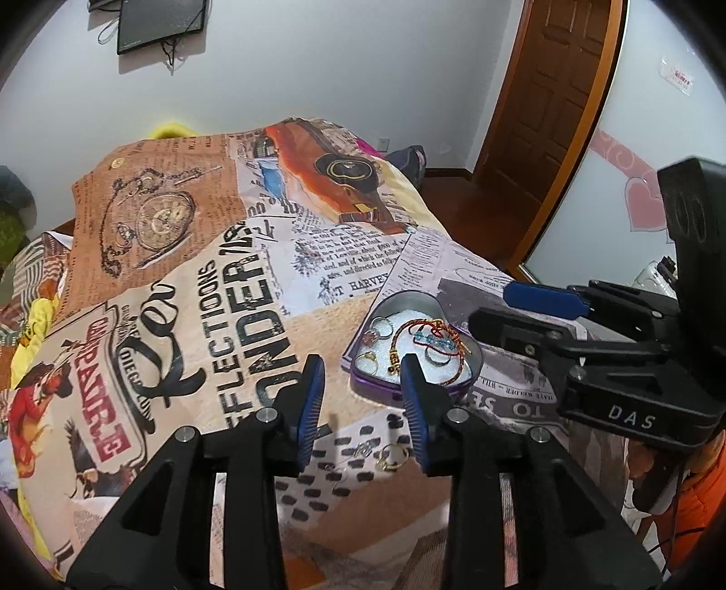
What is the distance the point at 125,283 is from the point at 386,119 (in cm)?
159.5

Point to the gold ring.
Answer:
(390, 459)

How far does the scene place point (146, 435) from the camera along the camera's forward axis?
15.6 cm

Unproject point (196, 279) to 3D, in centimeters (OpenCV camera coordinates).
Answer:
(-17.4, -1.4, 25.4)

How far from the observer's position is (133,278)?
0.339 m

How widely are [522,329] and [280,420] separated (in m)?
0.109

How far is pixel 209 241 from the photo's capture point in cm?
38.2

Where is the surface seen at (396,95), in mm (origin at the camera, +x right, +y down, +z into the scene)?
(197, -1156, 1323)

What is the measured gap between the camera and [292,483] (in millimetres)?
147

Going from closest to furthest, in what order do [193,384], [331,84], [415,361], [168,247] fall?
1. [415,361]
2. [193,384]
3. [168,247]
4. [331,84]

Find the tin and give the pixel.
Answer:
(376, 386)

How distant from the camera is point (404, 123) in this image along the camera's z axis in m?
1.507

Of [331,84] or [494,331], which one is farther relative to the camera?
[331,84]

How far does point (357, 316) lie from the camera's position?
25.9 cm

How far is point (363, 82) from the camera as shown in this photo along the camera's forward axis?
118.5cm

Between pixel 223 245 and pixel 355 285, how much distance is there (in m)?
0.166

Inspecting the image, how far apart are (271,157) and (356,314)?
0.544m

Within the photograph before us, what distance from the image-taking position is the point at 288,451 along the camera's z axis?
6.5 cm

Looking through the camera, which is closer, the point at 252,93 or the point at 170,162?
the point at 170,162
